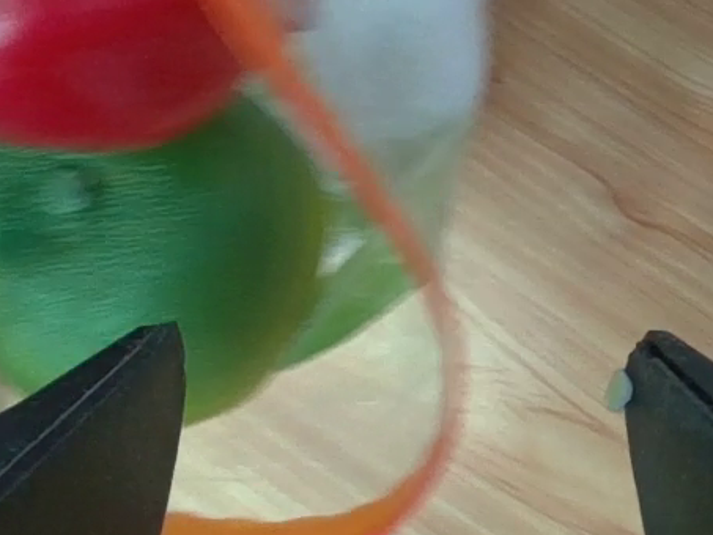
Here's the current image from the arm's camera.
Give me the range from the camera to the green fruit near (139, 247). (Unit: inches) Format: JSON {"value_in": 7.6}
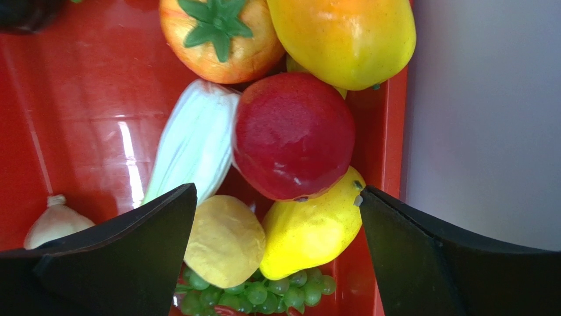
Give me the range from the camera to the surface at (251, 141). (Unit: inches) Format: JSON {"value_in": 5.9}
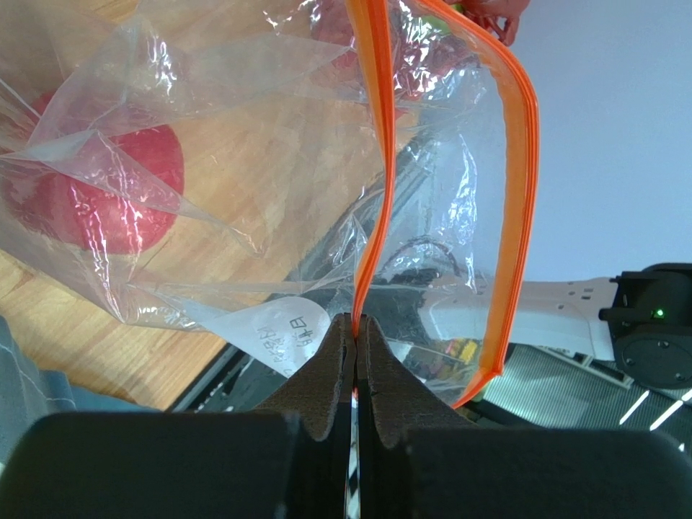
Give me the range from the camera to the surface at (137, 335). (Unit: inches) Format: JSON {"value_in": 14.2}
